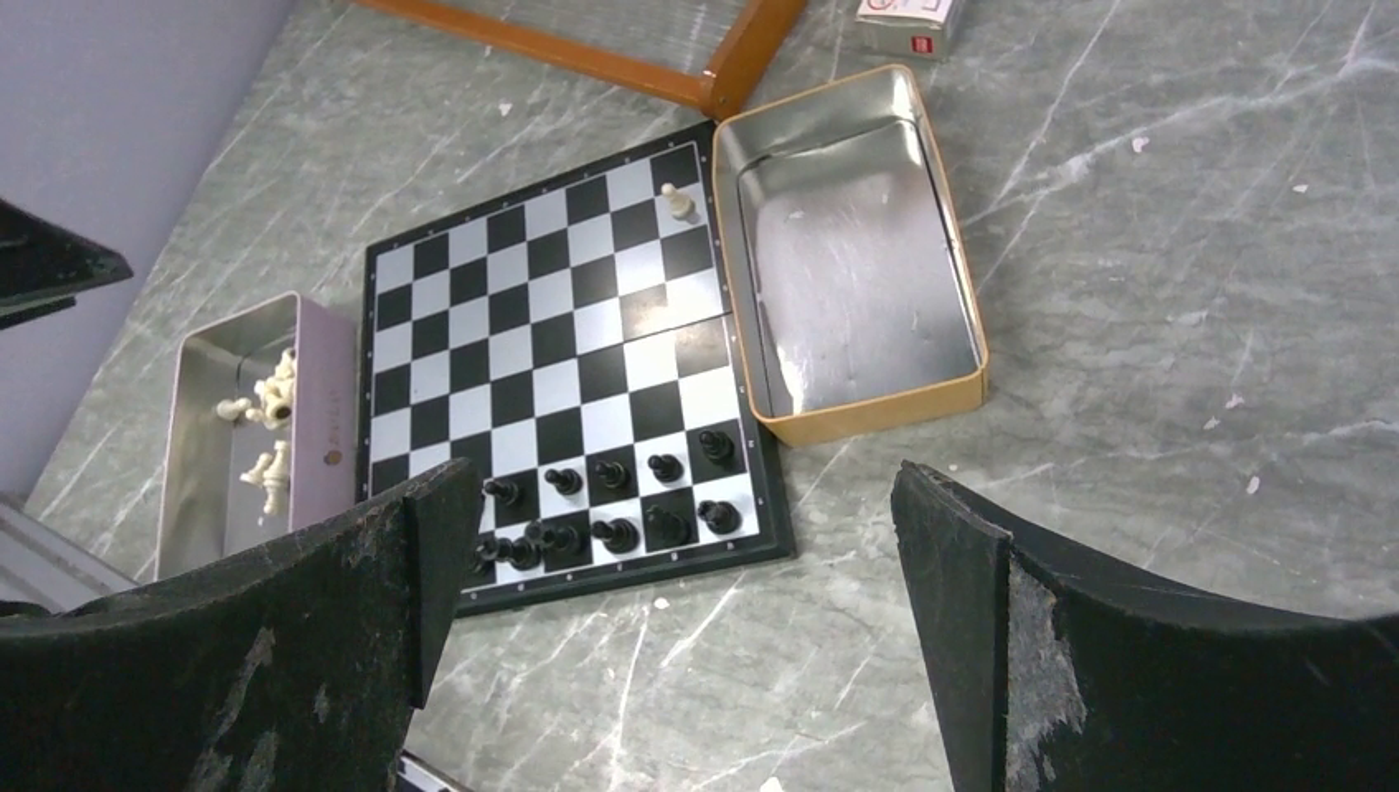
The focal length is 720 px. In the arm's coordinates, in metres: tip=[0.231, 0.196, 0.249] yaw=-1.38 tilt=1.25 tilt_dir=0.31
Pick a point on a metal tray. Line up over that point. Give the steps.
Metal tray: pixel (852, 296)
Spot straight below the gripper: (858, 587)
Offset right in the image ≈ 0.009 m
Offset up in the image ≈ 0.160 m
Image right, in the arm's axes = (cos(yaw), sin(yaw)) = (cos(-1.38), sin(-1.38)) = (0.190, -0.982)
Image up, in the arm's axes = (-sin(yaw), cos(yaw)) = (0.982, 0.190)
Move = offset right × image right + offset up × image up = 0.009 × (0.190, -0.982) + 0.160 × (0.982, 0.190) = (0.159, 0.022) m
Goal = tip + move = (0.231, 0.196) + (0.159, 0.022) = (0.390, 0.218) m
Length of the move = √(0.159² + 0.022²) = 0.161 m
Lined up already (within 0.02 m)? 0.161 ≥ 0.02, so no
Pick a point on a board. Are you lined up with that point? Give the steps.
Board: pixel (551, 363)
Spot straight below the gripper: (858, 587)
Offset right in the image ≈ -0.177 m
Offset up in the image ≈ 0.138 m
Image right, in the arm's axes = (cos(yaw), sin(yaw)) = (cos(-1.38), sin(-1.38)) = (0.190, -0.982)
Image up, in the arm's axes = (-sin(yaw), cos(yaw)) = (0.982, 0.190)
Move = offset right × image right + offset up × image up = -0.177 × (0.190, -0.982) + 0.138 × (0.982, 0.190) = (0.102, 0.200) m
Goal = tip + move = (0.231, 0.196) + (0.102, 0.200) = (0.333, 0.396) m
Length of the move = √(0.102² + 0.200²) = 0.225 m
Lined up (within 0.02 m)? 0.225 ≥ 0.02, so no
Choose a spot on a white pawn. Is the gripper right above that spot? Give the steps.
White pawn: pixel (682, 205)
Spot straight below the gripper: (858, 587)
Offset right in the image ≈ -0.090 m
Offset up in the image ≈ 0.231 m
Image right, in the arm's axes = (cos(yaw), sin(yaw)) = (cos(-1.38), sin(-1.38)) = (0.190, -0.982)
Image up, in the arm's axes = (-sin(yaw), cos(yaw)) = (0.982, 0.190)
Move = offset right × image right + offset up × image up = -0.090 × (0.190, -0.982) + 0.231 × (0.982, 0.190) = (0.210, 0.132) m
Goal = tip + move = (0.231, 0.196) + (0.210, 0.132) = (0.441, 0.328) m
Length of the move = √(0.210² + 0.132²) = 0.248 m
Lined up (within 0.02 m)? 0.248 ≥ 0.02, so no
